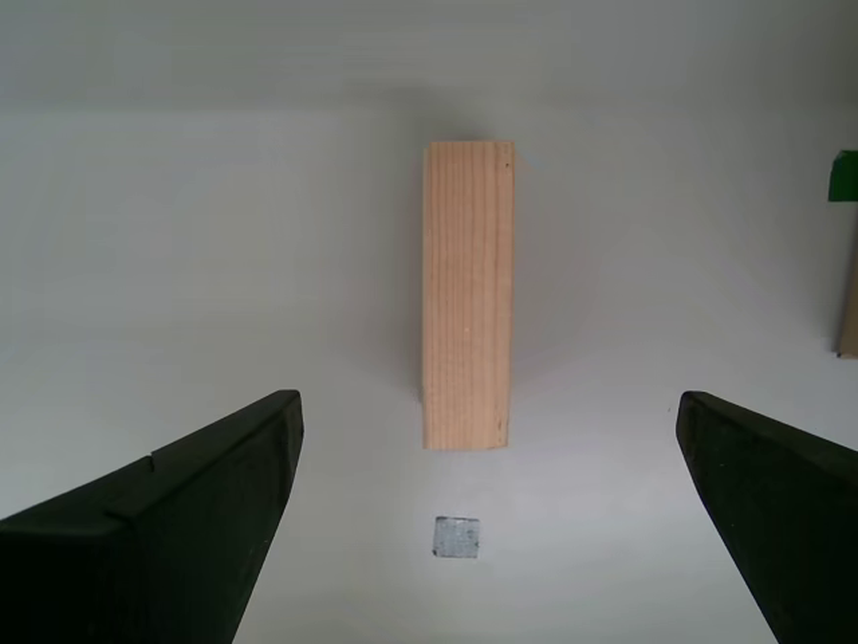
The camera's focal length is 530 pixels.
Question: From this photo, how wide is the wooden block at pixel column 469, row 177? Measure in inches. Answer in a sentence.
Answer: The breadth of the wooden block at pixel column 469, row 177 is about 1.4 inches.

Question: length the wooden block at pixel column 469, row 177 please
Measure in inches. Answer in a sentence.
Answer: Taking its longest dimension, the wooden block at pixel column 469, row 177 measures about 4.8 inches.

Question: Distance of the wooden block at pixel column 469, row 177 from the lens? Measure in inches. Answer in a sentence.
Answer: In camera coordinates, the wooden block at pixel column 469, row 177 has a depth of 8.0 inches.

